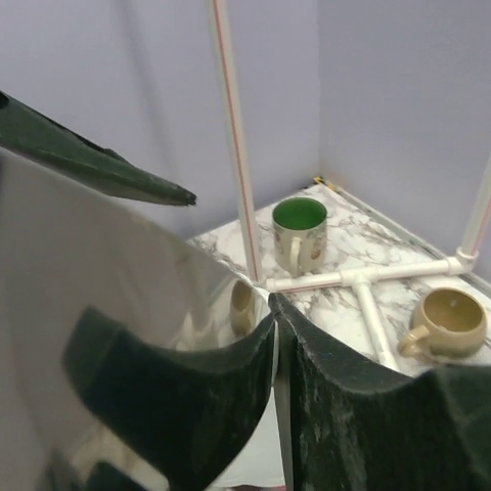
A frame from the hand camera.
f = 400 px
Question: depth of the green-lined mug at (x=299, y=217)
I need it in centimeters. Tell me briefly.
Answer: Relative to the camera, the green-lined mug at (x=299, y=217) sits at a depth of 80.0 cm.

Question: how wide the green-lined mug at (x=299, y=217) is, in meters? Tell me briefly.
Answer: Edge to edge, the green-lined mug at (x=299, y=217) spans 0.094 m.

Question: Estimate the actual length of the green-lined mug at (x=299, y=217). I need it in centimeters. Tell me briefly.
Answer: The estimate for the length of the green-lined mug at (x=299, y=217) is 14.9 cm.

